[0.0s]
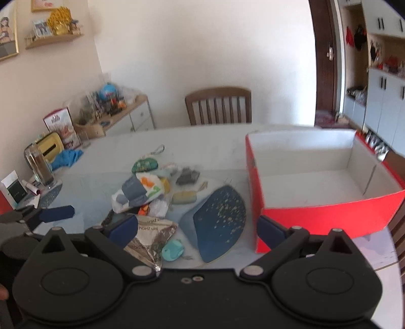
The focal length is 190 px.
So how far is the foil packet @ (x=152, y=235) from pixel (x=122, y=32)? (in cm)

147.2 cm.

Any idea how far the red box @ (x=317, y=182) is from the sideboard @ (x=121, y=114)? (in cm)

112.3 cm.

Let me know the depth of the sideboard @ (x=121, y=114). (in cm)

109.6 cm.

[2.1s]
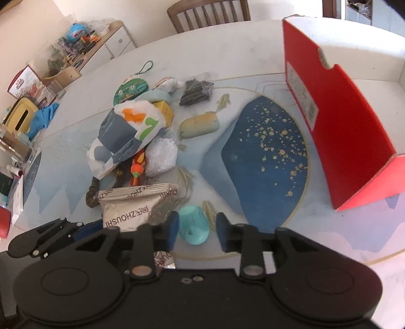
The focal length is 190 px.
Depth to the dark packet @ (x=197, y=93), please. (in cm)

25.9 cm.

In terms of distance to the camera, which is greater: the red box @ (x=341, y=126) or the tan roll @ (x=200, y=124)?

The tan roll.

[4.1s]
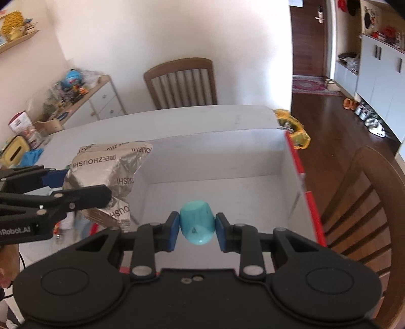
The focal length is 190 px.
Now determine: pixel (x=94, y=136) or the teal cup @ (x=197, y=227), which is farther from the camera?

Pixel (x=94, y=136).

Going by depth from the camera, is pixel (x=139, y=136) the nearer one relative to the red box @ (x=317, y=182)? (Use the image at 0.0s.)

No.

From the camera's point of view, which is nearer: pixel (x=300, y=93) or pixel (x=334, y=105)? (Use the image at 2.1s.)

Pixel (x=334, y=105).

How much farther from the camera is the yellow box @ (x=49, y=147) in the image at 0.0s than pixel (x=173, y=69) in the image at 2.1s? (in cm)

33.1 cm.

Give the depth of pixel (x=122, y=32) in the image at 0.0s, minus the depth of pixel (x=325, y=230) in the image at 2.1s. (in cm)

90.2 cm.

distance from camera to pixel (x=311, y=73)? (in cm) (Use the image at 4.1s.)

225.2 cm.

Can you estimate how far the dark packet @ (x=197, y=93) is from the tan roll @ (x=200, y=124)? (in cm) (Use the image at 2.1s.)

5.9 cm.

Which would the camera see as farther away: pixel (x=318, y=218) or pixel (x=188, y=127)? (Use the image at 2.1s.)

Pixel (x=188, y=127).

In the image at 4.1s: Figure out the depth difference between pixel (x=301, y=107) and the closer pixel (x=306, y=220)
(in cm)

163.5 cm.

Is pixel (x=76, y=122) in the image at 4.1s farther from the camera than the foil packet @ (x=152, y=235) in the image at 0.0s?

Yes.

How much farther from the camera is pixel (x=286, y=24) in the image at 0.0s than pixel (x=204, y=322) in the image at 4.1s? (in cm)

82.4 cm.

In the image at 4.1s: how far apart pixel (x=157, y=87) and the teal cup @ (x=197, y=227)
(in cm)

122.4 cm.

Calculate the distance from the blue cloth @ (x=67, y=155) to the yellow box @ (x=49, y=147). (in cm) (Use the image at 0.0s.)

13.8 cm.

